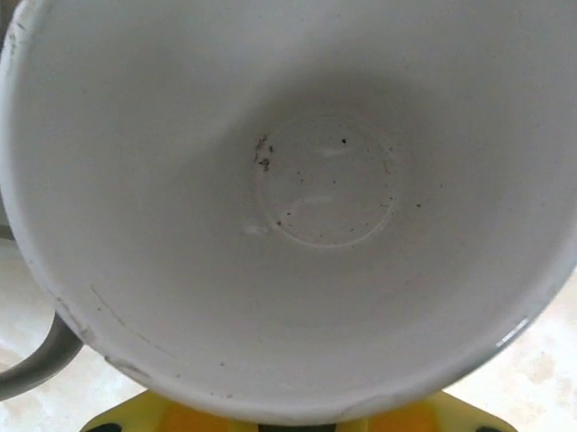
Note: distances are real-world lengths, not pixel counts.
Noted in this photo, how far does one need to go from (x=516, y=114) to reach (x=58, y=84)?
0.07 metres

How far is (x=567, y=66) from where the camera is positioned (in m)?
0.06

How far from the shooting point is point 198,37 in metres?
0.09

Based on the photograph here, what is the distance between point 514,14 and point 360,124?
7.1 centimetres

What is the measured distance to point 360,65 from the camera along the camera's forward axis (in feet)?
0.37

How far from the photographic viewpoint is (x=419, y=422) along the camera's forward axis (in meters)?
0.07

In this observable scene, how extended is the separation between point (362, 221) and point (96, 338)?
95 mm

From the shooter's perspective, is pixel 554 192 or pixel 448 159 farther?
pixel 448 159

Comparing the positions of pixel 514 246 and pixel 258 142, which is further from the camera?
pixel 258 142

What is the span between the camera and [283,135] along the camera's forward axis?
141mm

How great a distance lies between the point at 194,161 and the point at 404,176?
0.06m

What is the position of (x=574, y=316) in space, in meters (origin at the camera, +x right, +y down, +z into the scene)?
(0.108, 0.038, 0.167)

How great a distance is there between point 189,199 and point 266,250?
1.01 inches

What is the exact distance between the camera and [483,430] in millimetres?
62

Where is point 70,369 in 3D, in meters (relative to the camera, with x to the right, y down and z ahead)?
(-0.091, 0.064, 0.189)

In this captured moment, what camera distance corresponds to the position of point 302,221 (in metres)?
0.14

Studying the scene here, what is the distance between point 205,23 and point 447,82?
52 mm

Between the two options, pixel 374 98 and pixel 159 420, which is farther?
pixel 374 98

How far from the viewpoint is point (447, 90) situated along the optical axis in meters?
0.10

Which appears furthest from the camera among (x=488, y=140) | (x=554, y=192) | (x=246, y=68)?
(x=246, y=68)

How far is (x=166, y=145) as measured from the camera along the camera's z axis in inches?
3.85

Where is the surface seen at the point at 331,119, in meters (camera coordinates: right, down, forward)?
(0.013, -0.030, 0.140)

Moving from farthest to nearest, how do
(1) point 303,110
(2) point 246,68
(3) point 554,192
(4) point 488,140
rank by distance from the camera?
(1) point 303,110 > (2) point 246,68 > (4) point 488,140 > (3) point 554,192
